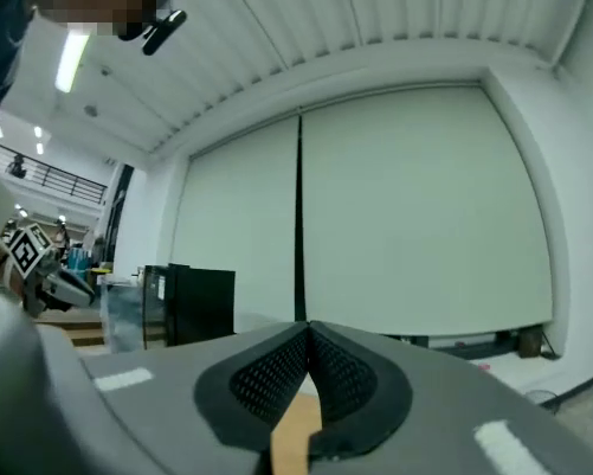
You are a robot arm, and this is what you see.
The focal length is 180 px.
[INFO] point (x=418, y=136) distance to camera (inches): 41.0
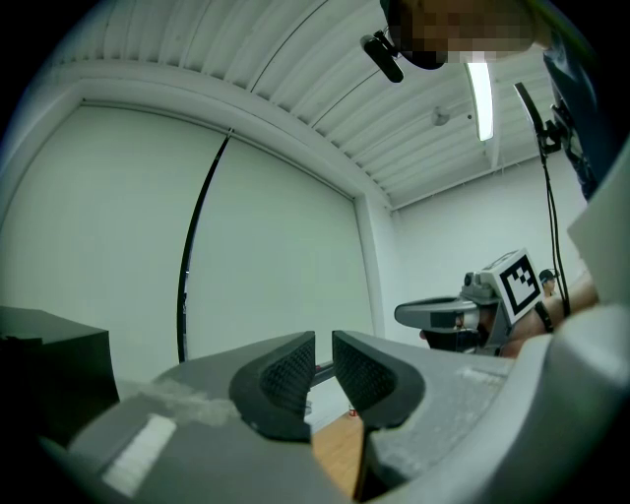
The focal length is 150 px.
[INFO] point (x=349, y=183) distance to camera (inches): 71.7
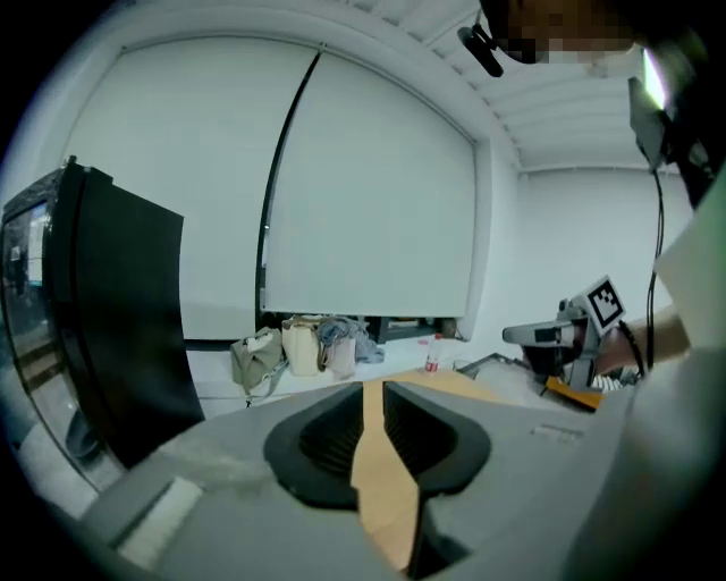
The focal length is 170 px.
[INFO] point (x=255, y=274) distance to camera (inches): 31.2
